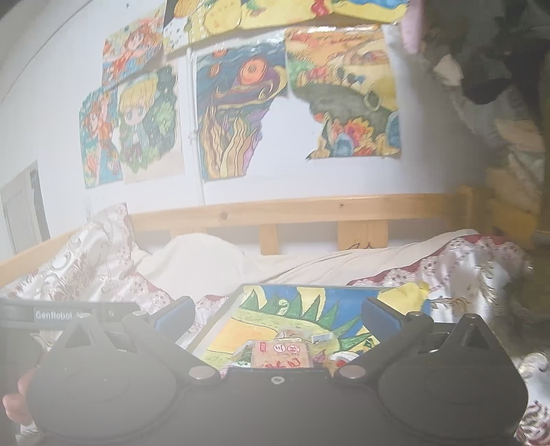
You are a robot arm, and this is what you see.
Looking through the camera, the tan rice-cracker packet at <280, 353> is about 29.3 centimetres away.
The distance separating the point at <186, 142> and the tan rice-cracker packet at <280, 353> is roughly 59.3 centimetres.
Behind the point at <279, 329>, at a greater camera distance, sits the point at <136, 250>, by 20.7 centimetres.
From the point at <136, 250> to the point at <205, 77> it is 50.5 centimetres.
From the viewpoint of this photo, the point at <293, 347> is 30.7 centimetres away.
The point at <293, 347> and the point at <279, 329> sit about 11.0 centimetres from each other.
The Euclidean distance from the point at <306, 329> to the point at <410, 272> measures 21.8 centimetres.
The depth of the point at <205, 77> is 57.9 centimetres.
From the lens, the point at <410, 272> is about 42.5 centimetres away.
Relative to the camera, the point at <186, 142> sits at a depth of 64.4 centimetres.
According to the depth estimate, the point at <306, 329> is 37.2 centimetres from the camera.
